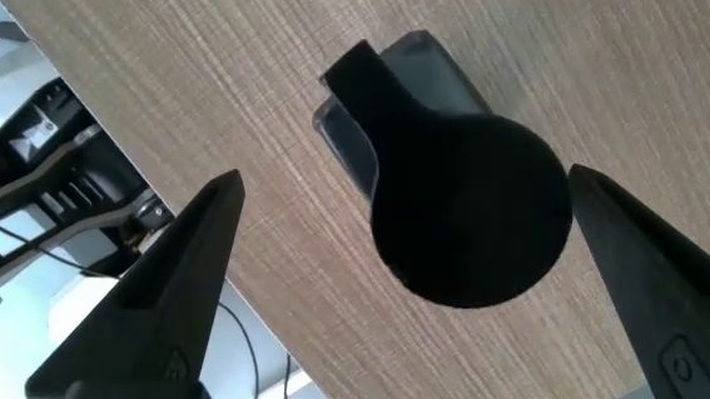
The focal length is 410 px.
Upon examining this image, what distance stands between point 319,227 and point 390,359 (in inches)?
3.17

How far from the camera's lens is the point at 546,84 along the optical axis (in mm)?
182

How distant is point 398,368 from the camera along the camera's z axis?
0.217 meters

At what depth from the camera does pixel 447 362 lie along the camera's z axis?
0.702 feet

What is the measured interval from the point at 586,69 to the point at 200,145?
0.593 ft

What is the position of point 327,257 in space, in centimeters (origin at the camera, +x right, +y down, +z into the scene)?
(-1.4, 2.9, 20.7)

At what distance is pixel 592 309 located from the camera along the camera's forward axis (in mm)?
202

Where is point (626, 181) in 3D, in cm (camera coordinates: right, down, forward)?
(12.8, -0.8, 18.8)

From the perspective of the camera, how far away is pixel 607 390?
21.1cm

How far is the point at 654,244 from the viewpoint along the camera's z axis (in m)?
0.087

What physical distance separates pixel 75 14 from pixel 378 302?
0.196 m

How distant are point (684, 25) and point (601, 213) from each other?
0.428 feet

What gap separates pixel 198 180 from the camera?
0.204 m

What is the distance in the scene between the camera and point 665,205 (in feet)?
0.619

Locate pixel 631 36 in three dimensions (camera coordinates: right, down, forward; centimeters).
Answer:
(12.1, -7.2, 17.6)

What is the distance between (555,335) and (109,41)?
0.259 meters

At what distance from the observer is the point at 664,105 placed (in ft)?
0.591

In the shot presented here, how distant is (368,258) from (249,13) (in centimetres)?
12.6
